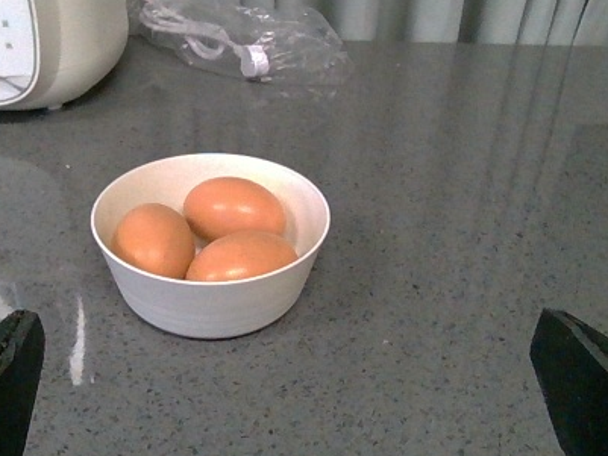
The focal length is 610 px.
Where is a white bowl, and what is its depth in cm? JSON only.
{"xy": [193, 309], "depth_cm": 26.6}
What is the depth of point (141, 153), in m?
0.454
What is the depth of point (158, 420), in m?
0.248
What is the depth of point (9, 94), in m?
0.468
